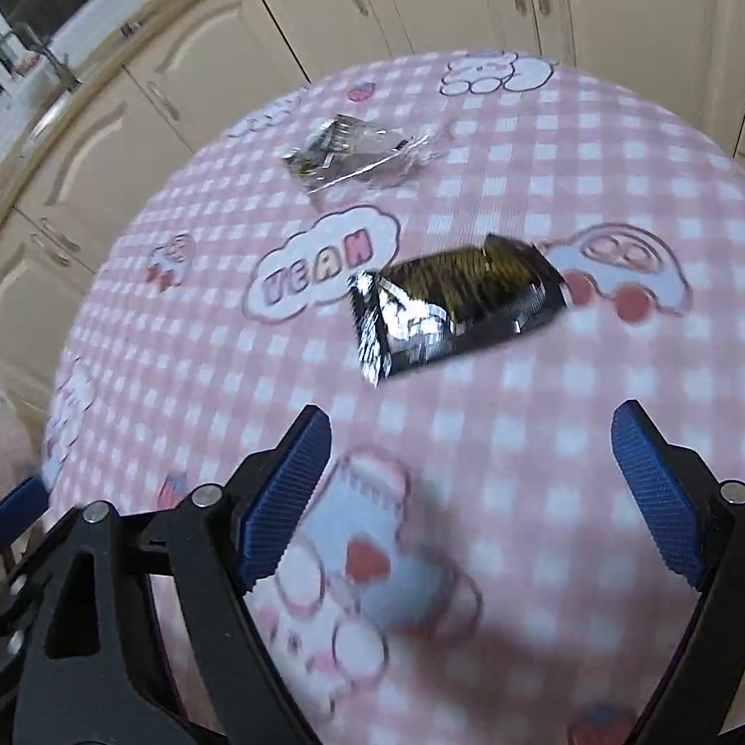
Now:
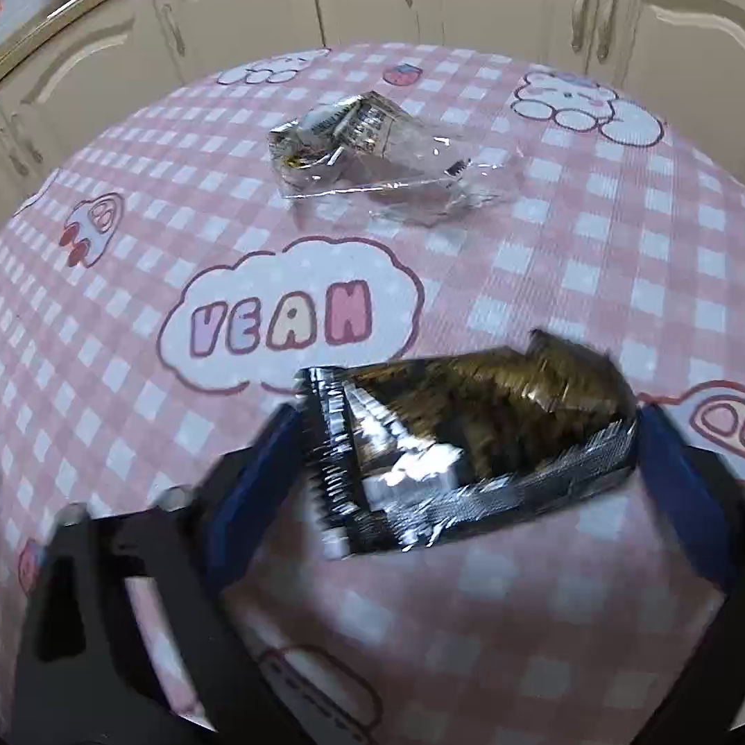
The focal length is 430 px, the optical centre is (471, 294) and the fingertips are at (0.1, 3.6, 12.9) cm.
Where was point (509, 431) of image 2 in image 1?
[467, 293]
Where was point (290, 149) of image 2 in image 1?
[299, 165]
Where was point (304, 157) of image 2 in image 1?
[309, 168]
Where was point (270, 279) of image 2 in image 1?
[308, 246]
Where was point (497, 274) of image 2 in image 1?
[441, 200]
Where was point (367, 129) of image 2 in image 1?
[341, 139]
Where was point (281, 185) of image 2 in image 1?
[300, 189]
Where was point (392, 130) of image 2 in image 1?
[356, 135]
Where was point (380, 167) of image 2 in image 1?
[358, 159]
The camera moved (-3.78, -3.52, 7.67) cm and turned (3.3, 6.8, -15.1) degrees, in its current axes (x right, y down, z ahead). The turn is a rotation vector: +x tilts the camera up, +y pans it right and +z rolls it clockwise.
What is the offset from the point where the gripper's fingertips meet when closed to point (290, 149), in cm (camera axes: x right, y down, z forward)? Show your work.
In image 1: (299, 165)
Lens distortion: too large to triangulate
Depth by eye: about 14.7 cm
Right of the camera: about -6.9 cm
Down from the camera: about -5.5 cm
Offset = (right, down, depth) - fingertips = (-6.9, -5.5, 14.7) - (0.1, 3.6, 12.9) = (-7.0, -9.1, 1.8) cm
Between the fingers? no
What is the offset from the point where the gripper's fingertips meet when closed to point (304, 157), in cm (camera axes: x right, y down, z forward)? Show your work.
In image 1: (309, 168)
Lens distortion: large, but it mostly cancels out here
With the camera's turn undone = (309, 168) rotated by (-3.3, -6.8, 15.1) degrees = (289, 143)
Shift in x = 289 - 304 = -15 px
Pixels from centre = 289 - 471 = -182 px
Depth = (focal length * move right - pixels from centre * move ahead) / shift = (430 * (-3.78) - (-182) * 7.67) / (-15) = (-1625.4 - (-1395.94)) / (-15) = -229.46 / (-15) = 15.3 cm
Right of the camera: about -6.6 cm
Down from the camera: about -5.3 cm
Offset = (right, down, depth) - fingertips = (-6.6, -5.3, 15.3) - (0.1, 3.6, 12.9) = (-6.7, -8.9, 2.4) cm
Between the fingers? no
